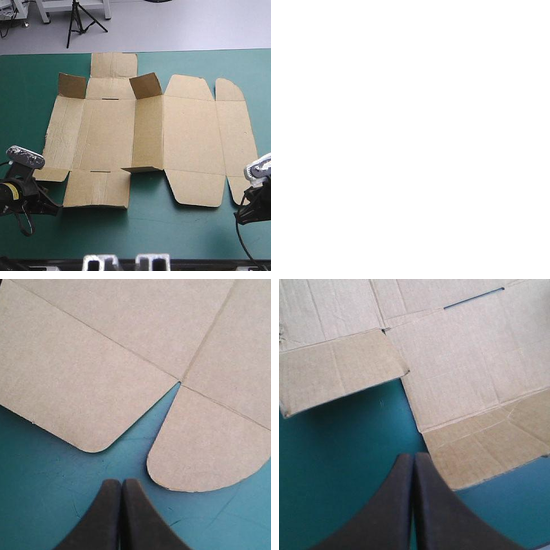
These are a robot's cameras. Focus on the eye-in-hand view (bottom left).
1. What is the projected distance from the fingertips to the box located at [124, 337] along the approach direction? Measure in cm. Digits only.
17.4
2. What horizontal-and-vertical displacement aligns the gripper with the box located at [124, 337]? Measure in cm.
right by 0.4, up by 4.2
